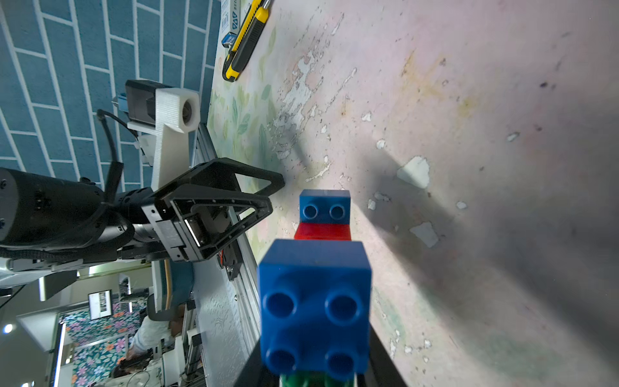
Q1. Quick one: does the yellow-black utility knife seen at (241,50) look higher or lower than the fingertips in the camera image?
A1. Higher.

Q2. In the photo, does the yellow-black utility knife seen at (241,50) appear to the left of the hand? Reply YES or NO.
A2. YES.

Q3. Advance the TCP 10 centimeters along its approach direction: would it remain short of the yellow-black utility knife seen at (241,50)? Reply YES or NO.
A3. YES.

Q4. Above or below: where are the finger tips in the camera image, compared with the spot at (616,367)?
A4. Above.

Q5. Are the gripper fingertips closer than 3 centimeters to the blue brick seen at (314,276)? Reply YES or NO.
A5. NO.

